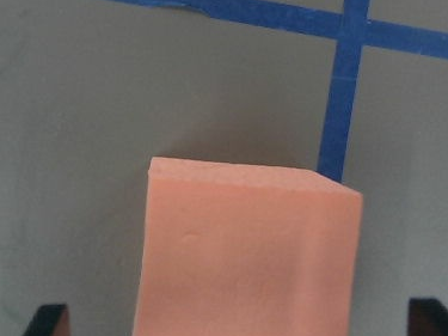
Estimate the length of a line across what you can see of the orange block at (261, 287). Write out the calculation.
Physical span ≈ 5.6 cm
Edge pixels: (141, 277), (350, 295)
Apparent span = √((350 - 141)² + (295 - 277)²) = 210 px
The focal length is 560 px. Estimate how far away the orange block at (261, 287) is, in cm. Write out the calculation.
Distance = focal length · physical span / apparent span = 560 · 5.6 / 210 = 14.9 cm
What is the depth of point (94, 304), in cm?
20.3
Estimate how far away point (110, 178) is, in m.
0.202
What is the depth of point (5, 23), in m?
0.200
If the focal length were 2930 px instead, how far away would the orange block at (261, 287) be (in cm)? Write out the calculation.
Distance = focal length · physical span / apparent span = 2930 · 5.6 / 210 = 78.1 cm
